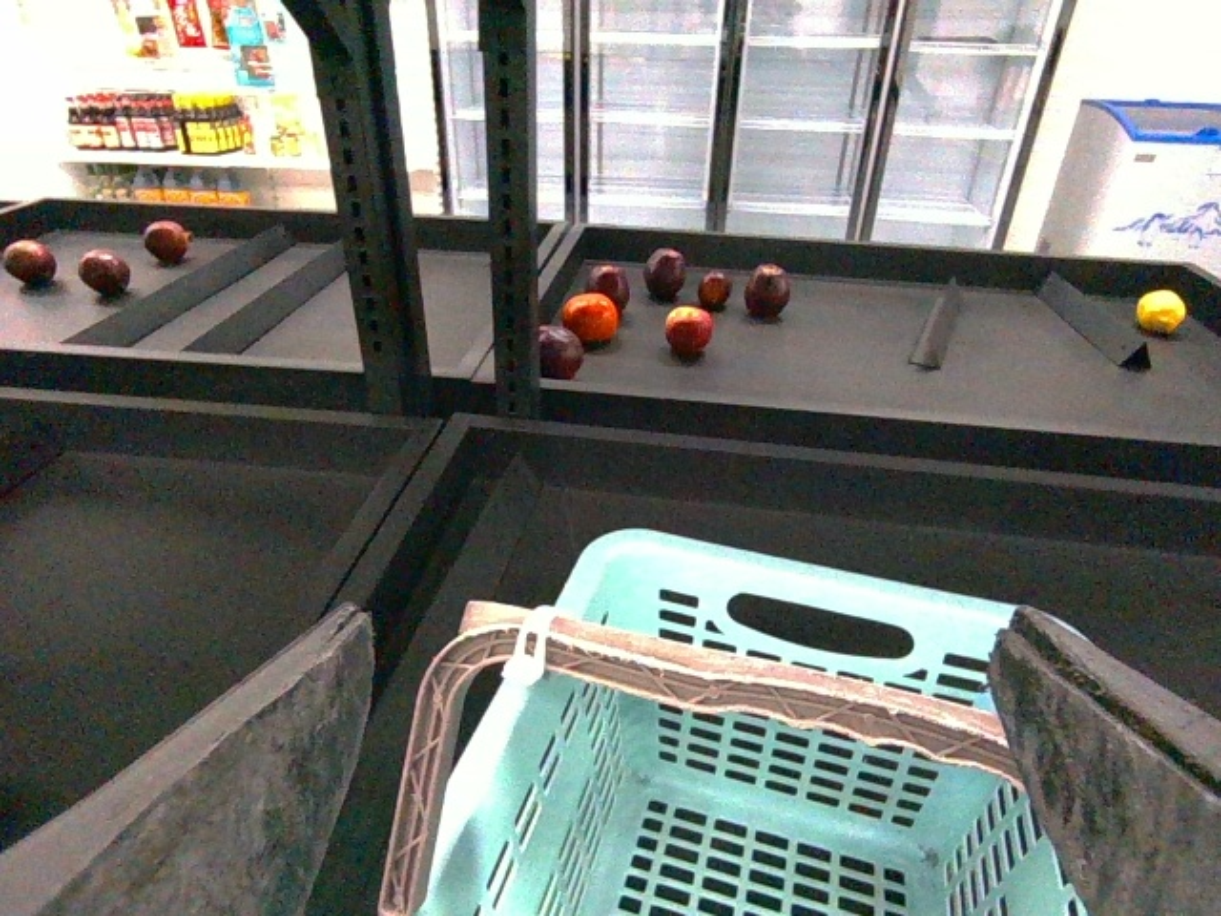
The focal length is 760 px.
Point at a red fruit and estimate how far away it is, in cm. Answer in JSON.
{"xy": [689, 325], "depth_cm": 116.4}
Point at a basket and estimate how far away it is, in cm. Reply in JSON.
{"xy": [600, 800], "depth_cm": 47.8}
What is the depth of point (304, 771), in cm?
7.8
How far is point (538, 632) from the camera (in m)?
0.25
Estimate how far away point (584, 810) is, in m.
0.45
